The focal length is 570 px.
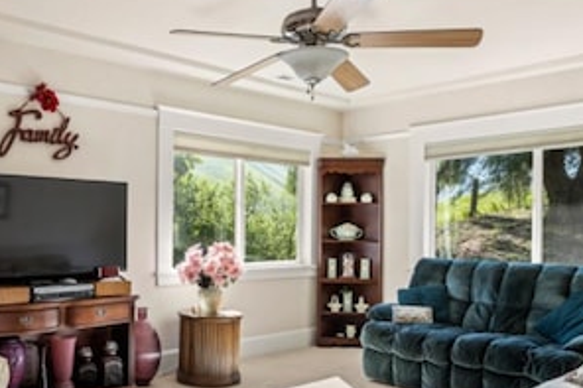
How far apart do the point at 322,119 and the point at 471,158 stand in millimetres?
1467

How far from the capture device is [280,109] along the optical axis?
5729 mm

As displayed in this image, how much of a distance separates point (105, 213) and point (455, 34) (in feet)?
7.90

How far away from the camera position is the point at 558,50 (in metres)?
4.81

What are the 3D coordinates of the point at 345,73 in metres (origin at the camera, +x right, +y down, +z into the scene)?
(0.29, -0.70, 3.60)

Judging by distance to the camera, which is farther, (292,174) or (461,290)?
(292,174)

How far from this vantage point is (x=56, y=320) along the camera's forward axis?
3346mm

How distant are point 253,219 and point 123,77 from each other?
1.89 metres

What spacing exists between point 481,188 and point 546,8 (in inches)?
80.9

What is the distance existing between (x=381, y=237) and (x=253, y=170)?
4.90 feet

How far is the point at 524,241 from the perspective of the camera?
543 cm

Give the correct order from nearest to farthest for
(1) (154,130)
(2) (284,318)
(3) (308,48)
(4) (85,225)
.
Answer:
(3) (308,48) → (4) (85,225) → (1) (154,130) → (2) (284,318)

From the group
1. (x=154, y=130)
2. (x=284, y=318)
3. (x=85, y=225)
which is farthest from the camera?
(x=284, y=318)

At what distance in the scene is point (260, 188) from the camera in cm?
563

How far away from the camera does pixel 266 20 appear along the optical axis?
3.77m

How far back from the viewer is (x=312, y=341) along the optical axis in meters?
5.88

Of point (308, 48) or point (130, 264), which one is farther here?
point (130, 264)

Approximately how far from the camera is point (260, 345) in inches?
210

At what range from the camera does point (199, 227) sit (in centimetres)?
506

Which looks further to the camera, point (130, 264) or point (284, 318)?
point (284, 318)

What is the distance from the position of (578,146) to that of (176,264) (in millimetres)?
3370

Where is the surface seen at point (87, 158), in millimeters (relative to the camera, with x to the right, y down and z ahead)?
(-1534, -270, 4102)

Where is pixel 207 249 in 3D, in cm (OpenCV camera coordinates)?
(-74, 48, 489)
